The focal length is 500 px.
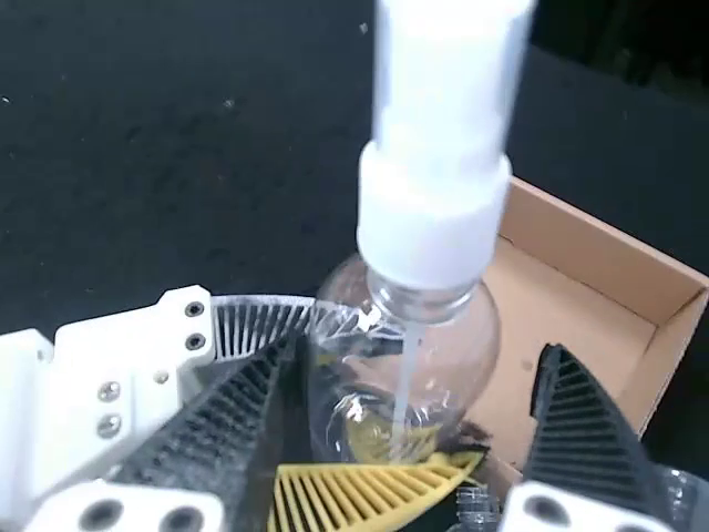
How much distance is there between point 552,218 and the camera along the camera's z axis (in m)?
0.300

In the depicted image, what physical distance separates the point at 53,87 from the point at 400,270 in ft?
1.463

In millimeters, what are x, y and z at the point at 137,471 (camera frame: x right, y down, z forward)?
(-33, 33, 79)

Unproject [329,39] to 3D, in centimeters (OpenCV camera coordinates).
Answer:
(-1.6, -18.7, 42.9)

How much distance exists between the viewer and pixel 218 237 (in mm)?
335

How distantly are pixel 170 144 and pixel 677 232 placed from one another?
357mm

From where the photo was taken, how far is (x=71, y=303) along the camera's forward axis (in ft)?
1.046

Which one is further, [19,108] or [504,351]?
[19,108]

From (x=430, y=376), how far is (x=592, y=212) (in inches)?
10.81

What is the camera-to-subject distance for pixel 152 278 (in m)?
0.323

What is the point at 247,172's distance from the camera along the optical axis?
36.1 cm

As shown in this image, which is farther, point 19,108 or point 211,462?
point 19,108

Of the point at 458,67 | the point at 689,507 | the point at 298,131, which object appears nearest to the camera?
the point at 458,67

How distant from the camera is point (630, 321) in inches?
11.69

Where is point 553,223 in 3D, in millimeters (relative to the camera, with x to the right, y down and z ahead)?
(122, -22, 301)

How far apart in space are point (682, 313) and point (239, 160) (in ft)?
0.969

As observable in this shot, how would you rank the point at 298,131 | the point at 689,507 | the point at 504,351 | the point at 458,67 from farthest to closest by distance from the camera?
the point at 298,131 > the point at 504,351 > the point at 689,507 > the point at 458,67

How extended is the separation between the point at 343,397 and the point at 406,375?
0.017m

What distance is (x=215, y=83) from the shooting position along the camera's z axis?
1.343 ft

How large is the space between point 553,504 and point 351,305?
0.053 m

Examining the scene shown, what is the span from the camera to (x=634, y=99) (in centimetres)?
38.5

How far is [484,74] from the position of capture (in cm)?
7.2
